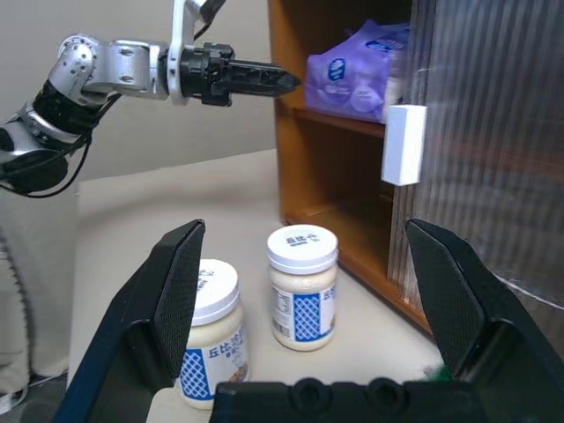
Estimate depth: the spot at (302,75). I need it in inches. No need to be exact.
16
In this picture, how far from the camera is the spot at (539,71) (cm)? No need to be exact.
18
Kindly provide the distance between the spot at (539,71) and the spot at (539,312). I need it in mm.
136
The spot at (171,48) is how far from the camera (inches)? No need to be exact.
13
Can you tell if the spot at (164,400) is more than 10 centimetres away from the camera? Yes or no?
yes
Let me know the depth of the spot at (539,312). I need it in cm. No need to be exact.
20
